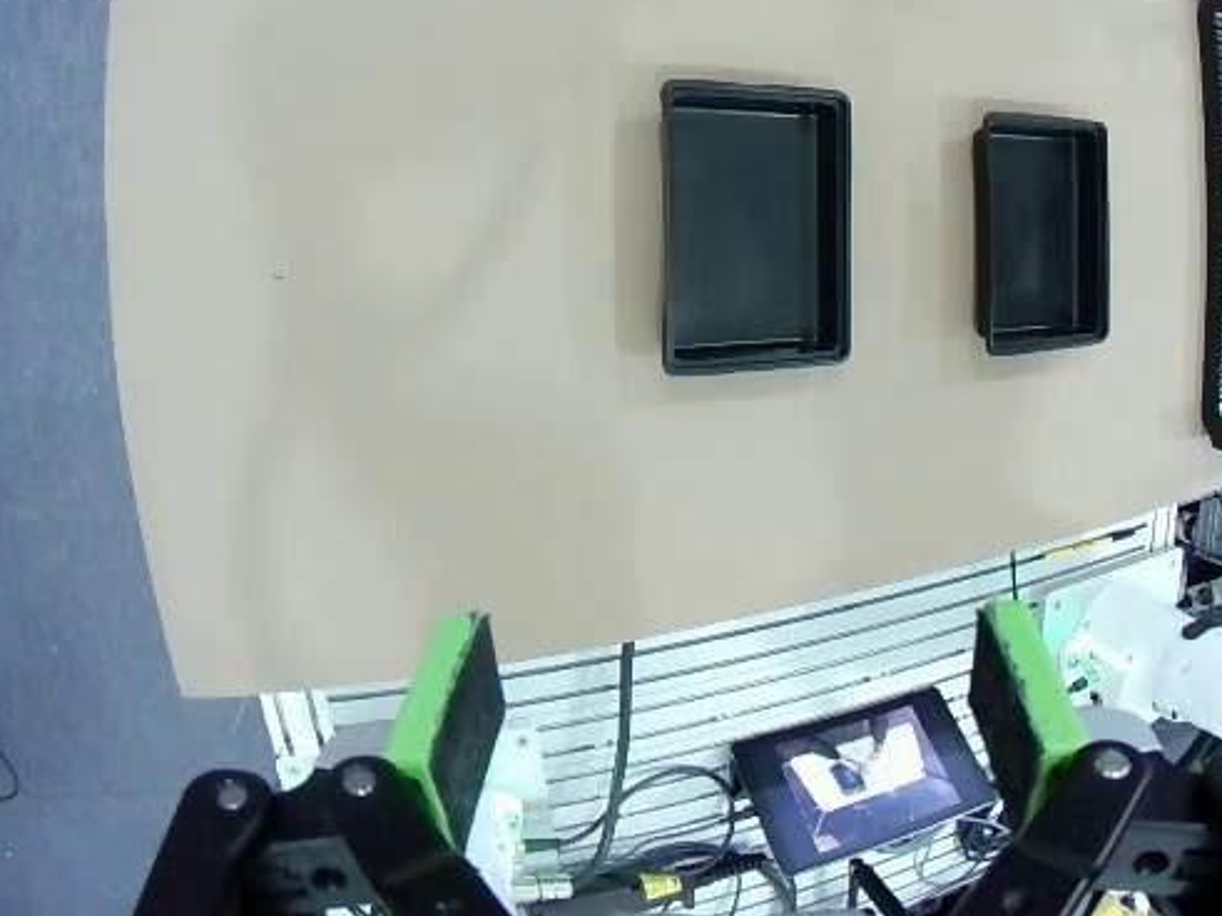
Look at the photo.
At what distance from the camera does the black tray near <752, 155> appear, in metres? ~0.608 m.
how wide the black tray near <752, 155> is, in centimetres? ~12.7 cm.
